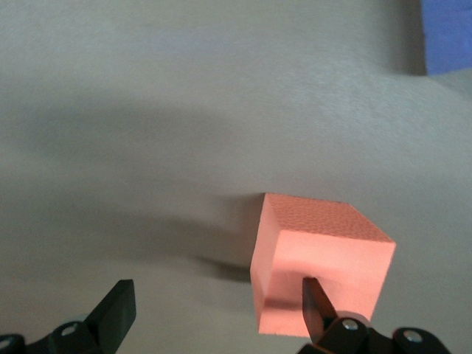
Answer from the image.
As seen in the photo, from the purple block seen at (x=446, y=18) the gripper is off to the left.
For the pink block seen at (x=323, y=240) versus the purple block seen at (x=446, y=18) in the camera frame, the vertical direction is down.
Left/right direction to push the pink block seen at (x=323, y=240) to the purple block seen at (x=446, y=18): right.
